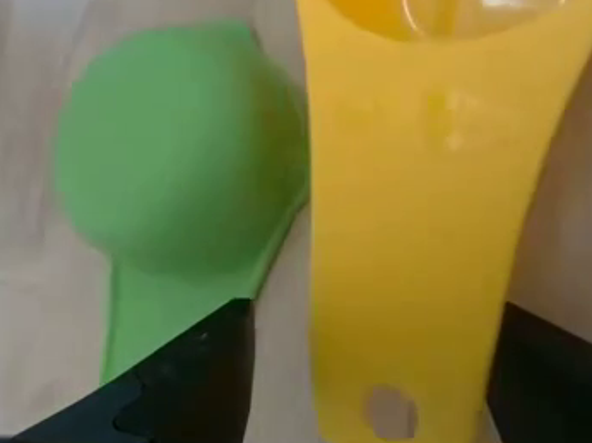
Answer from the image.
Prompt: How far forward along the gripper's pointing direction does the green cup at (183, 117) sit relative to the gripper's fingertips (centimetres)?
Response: The remaining forward travel before the fingers are even with the green cup at (183, 117) is 1.5 centimetres.

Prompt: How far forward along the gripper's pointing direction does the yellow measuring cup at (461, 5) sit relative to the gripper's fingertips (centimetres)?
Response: The remaining forward travel before the fingers are even with the yellow measuring cup at (461, 5) is 0.9 centimetres.

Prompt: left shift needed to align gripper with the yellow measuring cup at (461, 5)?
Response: No

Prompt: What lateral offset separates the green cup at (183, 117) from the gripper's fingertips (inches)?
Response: The left/right gap between the gripper fingers and the green cup at (183, 117) measures 1.5 inches left.

